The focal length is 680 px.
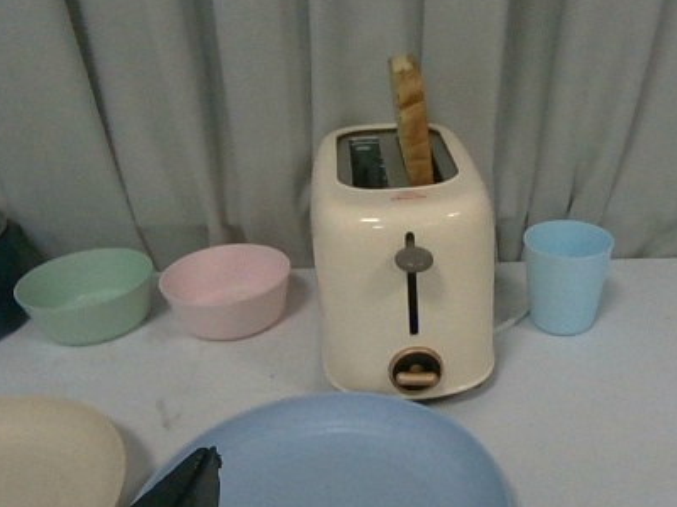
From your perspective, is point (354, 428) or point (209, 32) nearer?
point (354, 428)

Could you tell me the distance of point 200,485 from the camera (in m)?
0.092

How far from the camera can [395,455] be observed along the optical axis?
45.2 centimetres

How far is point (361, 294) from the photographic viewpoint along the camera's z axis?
0.460m

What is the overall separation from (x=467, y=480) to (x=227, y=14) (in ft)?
1.353

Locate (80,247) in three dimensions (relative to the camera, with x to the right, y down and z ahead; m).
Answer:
(-0.257, -0.005, 0.710)

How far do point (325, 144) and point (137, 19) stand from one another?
18.7 cm

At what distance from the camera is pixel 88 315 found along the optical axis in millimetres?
603

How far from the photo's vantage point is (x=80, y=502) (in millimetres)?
436

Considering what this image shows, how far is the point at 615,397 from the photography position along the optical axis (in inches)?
19.32

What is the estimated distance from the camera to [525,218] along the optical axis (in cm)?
66.5

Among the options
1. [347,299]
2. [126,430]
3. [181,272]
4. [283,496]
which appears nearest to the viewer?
[283,496]

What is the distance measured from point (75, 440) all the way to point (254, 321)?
0.178 metres

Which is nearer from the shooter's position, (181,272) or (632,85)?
(632,85)

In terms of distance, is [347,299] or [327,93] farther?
[327,93]

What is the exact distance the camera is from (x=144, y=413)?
531 mm

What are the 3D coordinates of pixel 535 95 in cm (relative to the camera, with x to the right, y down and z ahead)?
(17.9, -14.3, 60.6)

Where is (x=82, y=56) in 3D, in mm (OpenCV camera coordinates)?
(-219, -169, 621)

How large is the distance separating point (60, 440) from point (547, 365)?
37.2 cm

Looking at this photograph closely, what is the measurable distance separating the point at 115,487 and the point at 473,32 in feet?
1.426

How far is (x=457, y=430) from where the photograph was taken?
444mm

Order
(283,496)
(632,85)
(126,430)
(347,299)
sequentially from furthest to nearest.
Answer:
(632,85)
(126,430)
(347,299)
(283,496)

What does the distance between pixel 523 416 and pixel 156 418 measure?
0.912 feet
